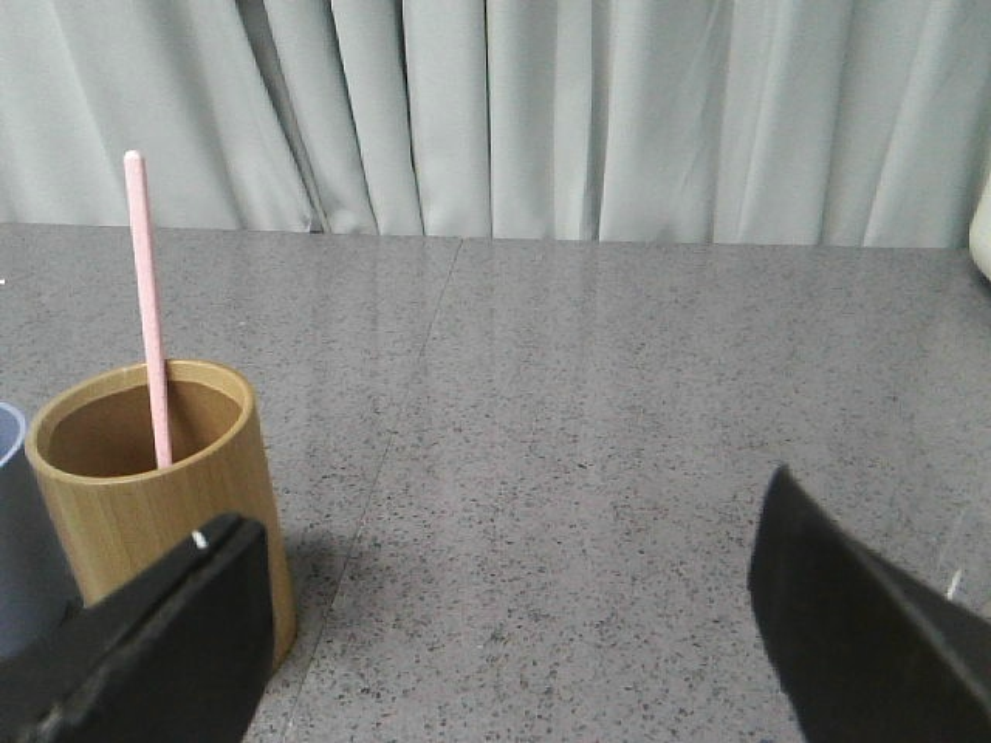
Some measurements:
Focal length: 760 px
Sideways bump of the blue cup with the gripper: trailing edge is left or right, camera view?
right
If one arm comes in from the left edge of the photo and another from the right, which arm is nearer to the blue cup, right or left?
left
